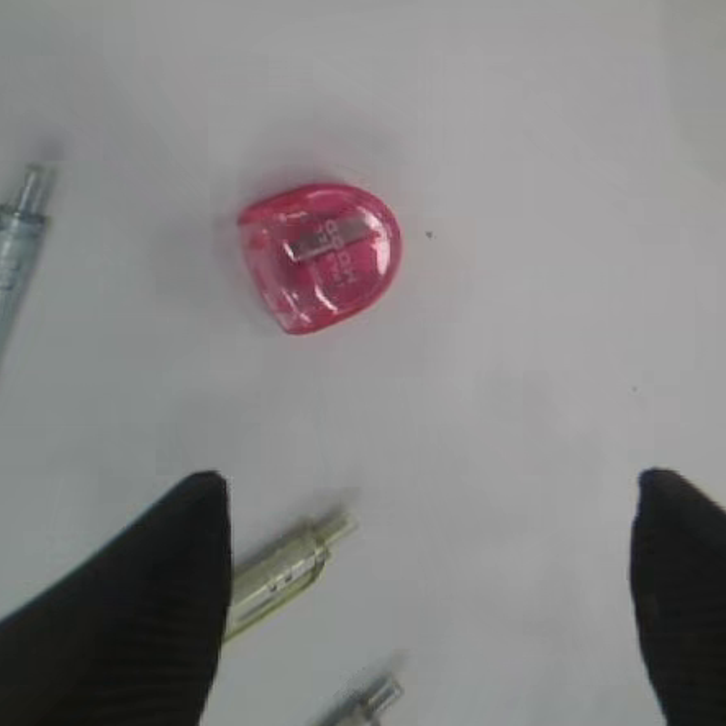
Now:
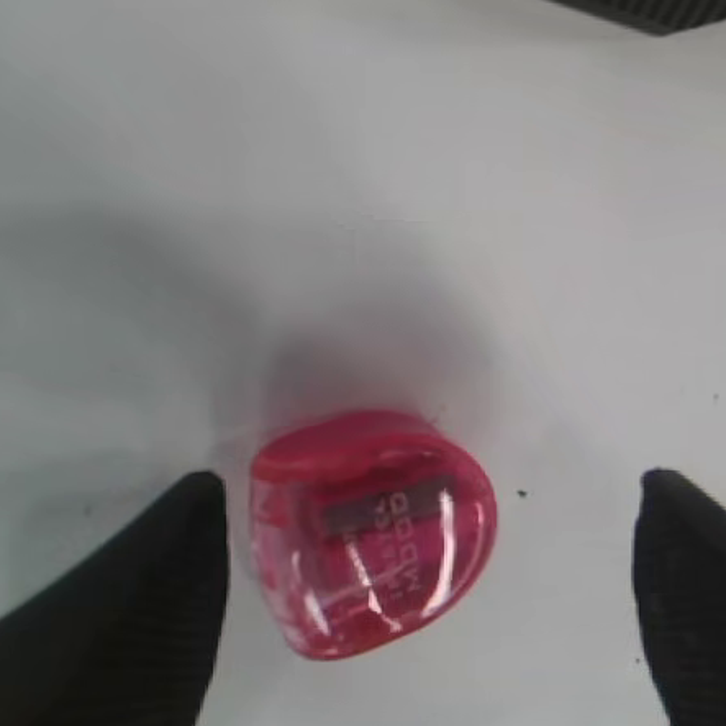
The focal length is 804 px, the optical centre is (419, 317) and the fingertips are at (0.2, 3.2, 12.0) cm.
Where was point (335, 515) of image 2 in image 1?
[295, 240]
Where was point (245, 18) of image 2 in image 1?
out of view
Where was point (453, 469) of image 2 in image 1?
[367, 208]
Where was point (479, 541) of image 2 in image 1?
[390, 254]
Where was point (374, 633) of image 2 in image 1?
[327, 316]
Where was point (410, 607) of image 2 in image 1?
[348, 299]
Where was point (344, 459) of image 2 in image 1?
[296, 206]
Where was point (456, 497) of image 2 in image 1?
[371, 226]
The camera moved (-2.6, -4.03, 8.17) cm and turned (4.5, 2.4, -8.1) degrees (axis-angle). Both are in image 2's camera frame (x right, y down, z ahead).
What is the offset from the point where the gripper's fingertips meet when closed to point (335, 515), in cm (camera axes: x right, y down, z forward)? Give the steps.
In image 1: (295, 240)
Lens distortion: small
Corrected for the turn = (295, 240) rotated by (-4.5, -2.4, 8.1) degrees = (269, 284)
Shift in y = 284 - 515 = -231 px
Pixels from centre = 284 - 317 = -33 px
Depth = (focal length * move down - pixels from centre * move ahead) / shift = (804 * (-4.03) - (-33) * 8.17) / (-231) = (-3240.12 - (-269.61)) / (-231) = -2970.51 / (-231) = 12.9 cm
Right of the camera = (x - centre x) * depth / focal length = (335 - 419) * 12.9 / 804 = -1.3 cm
Down from the camera = (y - centre y) * depth / focal length = (515 - 317) * 12.9 / 804 = 3.2 cm
Offset = (right, down, depth) - fingertips = (-1.3, 3.2, 12.9) - (0.2, 3.2, 12.0) = (-1.5, 0.0, 0.9) cm
Between the fingers? maybe
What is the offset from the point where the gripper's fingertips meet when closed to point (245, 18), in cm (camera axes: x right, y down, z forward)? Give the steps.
In image 1: out of view, so can't triangulate
Depth by eye ~ 12.6 cm
Right of the camera = (x - centre x) * depth / focal length = (245 - 419) * 12.6 / 804 = -2.7 cm
Down from the camera = (y - centre y) * depth / focal length = (18 - 317) * 12.6 / 804 = -4.7 cm
Offset = (right, down, depth) - fingertips = (-2.7, -4.7, 12.6) - (0.2, 3.2, 12.0) = (-2.9, -7.9, 0.6) cm
Between the fingers? no
